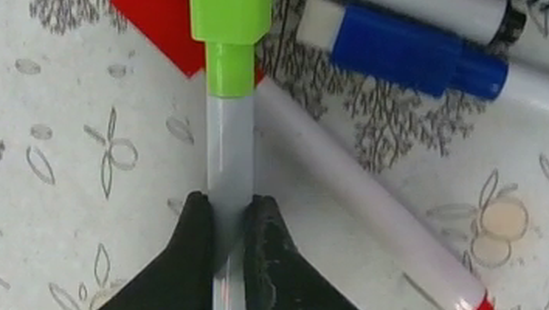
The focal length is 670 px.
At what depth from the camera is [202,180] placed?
154 millimetres

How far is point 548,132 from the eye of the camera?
143 millimetres

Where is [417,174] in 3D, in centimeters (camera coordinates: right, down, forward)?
(3.1, 0.4, 14.9)

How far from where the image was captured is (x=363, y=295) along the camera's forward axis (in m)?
0.157

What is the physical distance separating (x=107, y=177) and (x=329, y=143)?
53 millimetres

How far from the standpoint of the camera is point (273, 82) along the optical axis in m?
0.143

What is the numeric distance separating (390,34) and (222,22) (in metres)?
0.032

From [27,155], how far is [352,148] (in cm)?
7.6

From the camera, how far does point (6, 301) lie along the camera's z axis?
16.8 cm

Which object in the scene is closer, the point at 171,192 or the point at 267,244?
the point at 267,244

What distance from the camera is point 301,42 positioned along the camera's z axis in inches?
5.63

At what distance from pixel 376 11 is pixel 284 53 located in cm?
2.3

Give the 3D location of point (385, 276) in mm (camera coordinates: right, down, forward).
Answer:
(25, 28, 156)

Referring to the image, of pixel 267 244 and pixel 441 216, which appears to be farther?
pixel 441 216

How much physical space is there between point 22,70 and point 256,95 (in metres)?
0.055

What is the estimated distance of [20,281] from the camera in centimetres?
16.6

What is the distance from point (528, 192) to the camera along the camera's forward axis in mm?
147

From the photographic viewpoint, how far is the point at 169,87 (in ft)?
0.487

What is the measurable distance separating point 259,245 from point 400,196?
1.93 inches

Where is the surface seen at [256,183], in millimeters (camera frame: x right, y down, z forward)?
(-4, 6, 152)
